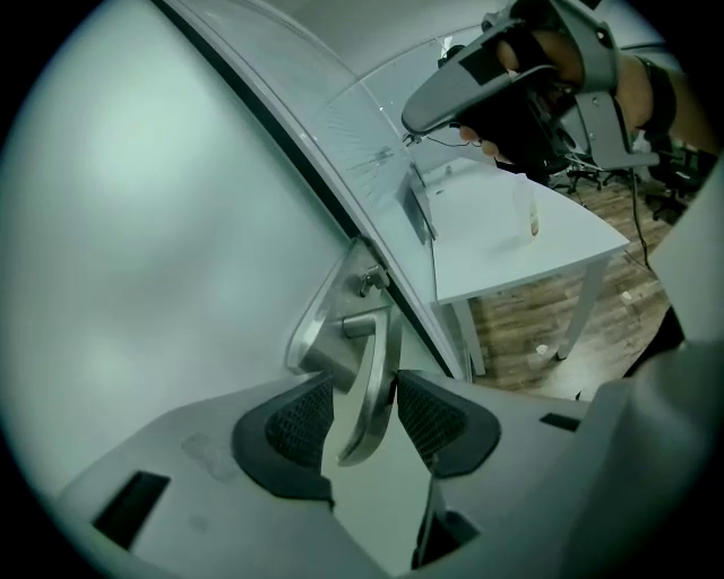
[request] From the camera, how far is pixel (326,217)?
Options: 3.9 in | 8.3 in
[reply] 8.3 in
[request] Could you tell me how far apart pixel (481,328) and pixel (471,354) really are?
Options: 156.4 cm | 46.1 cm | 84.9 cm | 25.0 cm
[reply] 46.1 cm
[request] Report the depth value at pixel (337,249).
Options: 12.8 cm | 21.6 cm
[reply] 21.6 cm
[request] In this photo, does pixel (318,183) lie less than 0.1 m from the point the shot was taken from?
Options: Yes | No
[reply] No
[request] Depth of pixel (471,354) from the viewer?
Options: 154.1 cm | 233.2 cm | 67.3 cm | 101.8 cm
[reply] 67.3 cm
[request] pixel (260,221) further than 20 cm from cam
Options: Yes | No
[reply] No
